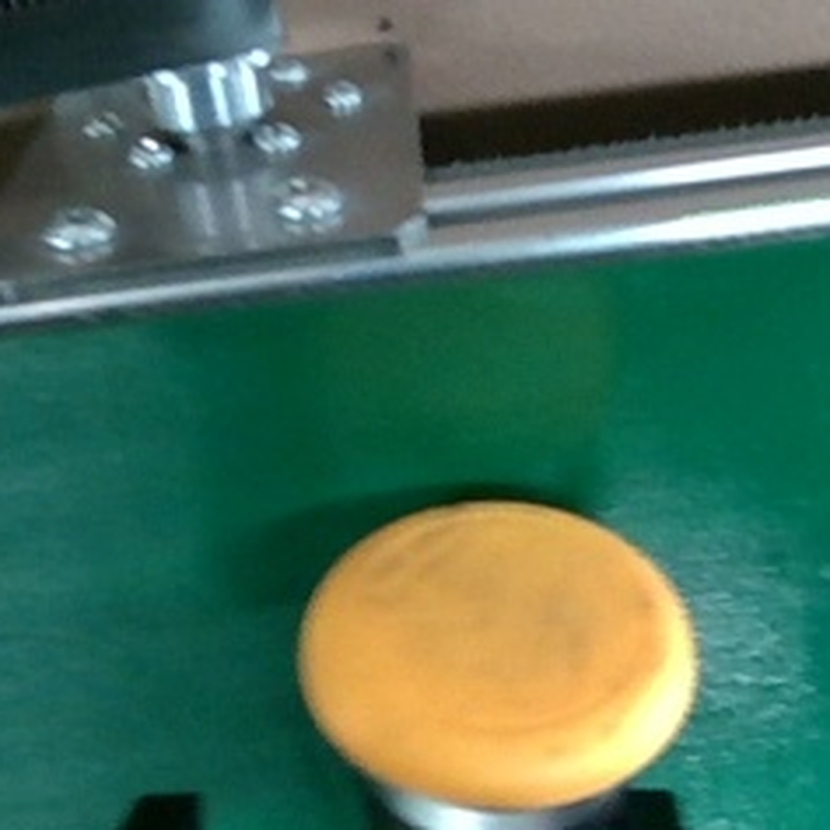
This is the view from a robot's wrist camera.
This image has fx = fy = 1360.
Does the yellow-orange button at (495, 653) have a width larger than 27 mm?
Yes
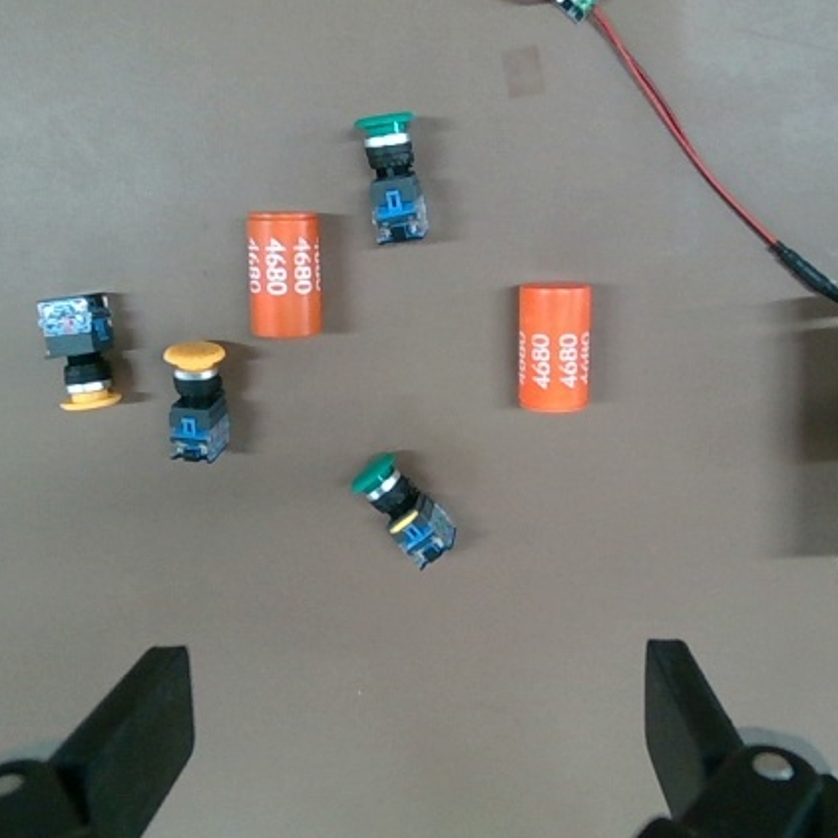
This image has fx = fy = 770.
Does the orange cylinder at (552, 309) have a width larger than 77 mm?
No
